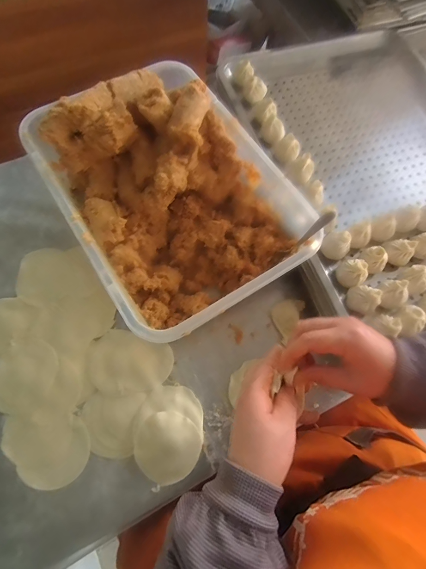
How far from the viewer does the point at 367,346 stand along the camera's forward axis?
289 millimetres

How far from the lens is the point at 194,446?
40.4 centimetres

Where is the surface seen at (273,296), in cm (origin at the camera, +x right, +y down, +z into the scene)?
(9.8, 2.0, 50.9)

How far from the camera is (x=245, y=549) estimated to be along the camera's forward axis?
8.65 inches

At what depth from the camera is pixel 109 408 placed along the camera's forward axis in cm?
42.2

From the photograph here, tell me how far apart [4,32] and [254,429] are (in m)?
1.01

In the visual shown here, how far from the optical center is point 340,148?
0.55 m

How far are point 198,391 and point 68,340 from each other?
199 mm

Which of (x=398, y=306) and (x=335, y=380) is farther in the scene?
(x=398, y=306)

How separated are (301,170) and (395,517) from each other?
0.43 m

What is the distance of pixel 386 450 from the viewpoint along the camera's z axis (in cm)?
37.3

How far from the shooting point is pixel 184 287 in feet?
1.56

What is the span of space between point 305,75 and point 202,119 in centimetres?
31.3

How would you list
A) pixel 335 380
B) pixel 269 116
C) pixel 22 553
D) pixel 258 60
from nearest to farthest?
pixel 335 380 → pixel 22 553 → pixel 269 116 → pixel 258 60

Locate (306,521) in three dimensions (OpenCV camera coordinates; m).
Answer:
(0.074, 0.186, 0.247)

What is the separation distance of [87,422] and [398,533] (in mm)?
363

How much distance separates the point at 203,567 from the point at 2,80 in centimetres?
106.8

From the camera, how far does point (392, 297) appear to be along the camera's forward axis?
0.41m

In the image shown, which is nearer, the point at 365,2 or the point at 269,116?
the point at 269,116

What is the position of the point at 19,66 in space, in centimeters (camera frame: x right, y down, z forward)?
(-49.4, -55.6, 79.9)

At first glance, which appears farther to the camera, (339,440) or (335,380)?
(339,440)

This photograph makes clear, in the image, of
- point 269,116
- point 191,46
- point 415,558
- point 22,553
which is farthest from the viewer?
point 191,46

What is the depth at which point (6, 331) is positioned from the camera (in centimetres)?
45.0
